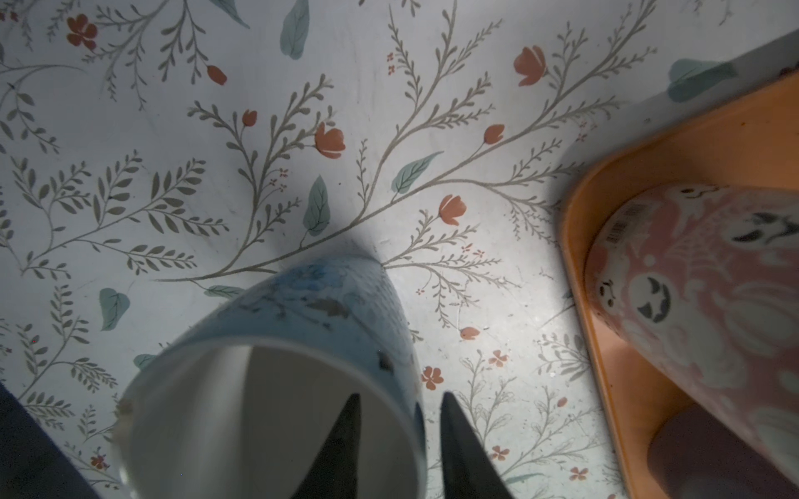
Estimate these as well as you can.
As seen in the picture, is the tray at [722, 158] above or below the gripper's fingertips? above
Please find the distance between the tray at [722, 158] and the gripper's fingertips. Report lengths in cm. 19.2 centimeters
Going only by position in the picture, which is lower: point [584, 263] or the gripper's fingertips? the gripper's fingertips
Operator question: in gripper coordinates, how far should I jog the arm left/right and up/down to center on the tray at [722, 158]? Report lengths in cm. right: 16.2 centimeters, up: 6.3 centimeters
